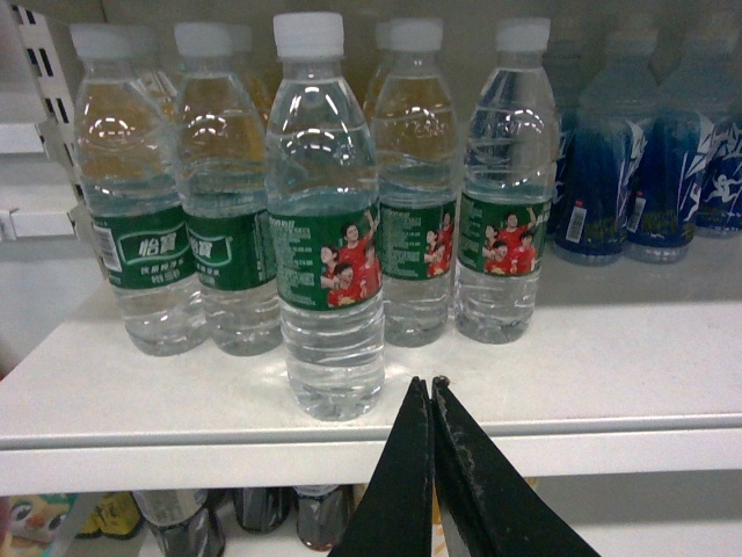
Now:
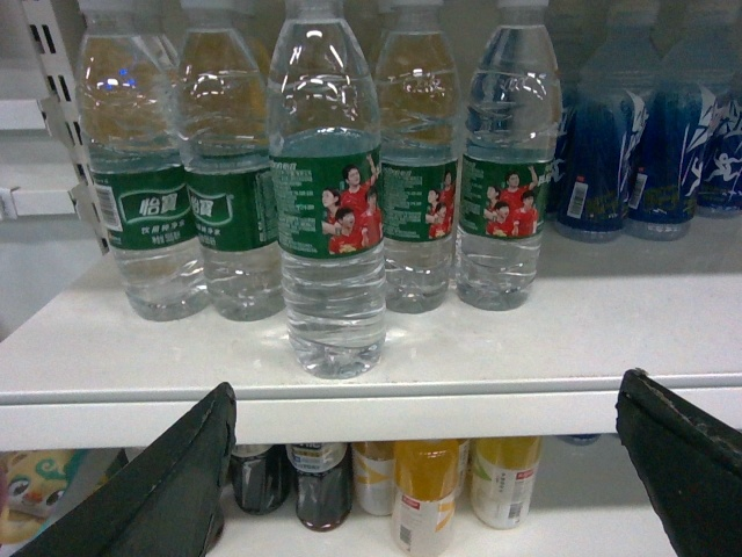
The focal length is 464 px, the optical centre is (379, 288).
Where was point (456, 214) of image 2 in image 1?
[454, 249]
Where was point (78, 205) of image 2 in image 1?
[77, 227]
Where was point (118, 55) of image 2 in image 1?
[117, 99]
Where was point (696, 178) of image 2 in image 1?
[694, 203]
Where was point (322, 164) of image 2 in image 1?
[321, 222]
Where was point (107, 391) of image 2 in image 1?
[108, 434]
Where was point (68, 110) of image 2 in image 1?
[67, 132]
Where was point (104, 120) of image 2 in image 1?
[102, 162]
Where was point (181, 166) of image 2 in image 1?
[179, 206]
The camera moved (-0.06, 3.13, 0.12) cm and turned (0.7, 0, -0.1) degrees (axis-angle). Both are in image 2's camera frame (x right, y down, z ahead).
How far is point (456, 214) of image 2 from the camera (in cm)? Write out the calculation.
Match in image 1: (454, 249)
Lens distortion: small
Without the rotation = (454, 249) rotated by (-0.7, 0, 0.1) degrees = (454, 255)
Shift in y = 255 - 214 = 41 px
Pixels from centre = 255 - 288 = -33 px
Depth = (focal length * move down - pixels from centre * move ahead) / shift = (464 * 3.13 - (-33) * 0.12) / 41 = (1452.32 - (-3.96)) / 41 = 1456.28 / 41 = 35.5 cm
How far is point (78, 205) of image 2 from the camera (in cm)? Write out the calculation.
Match in image 1: (77, 227)
Lens distortion: small
Without the rotation = (77, 227) rotated by (-0.7, 0, 0.1) degrees = (78, 232)
Shift in y = 232 - 205 = 27 px
Pixels from centre = 232 - 288 = -56 px
Depth = (focal length * move down - pixels from centre * move ahead) / shift = (464 * 3.13 - (-56) * 0.12) / 27 = (1452.32 - (-6.72)) / 27 = 1459.04 / 27 = 54.0 cm
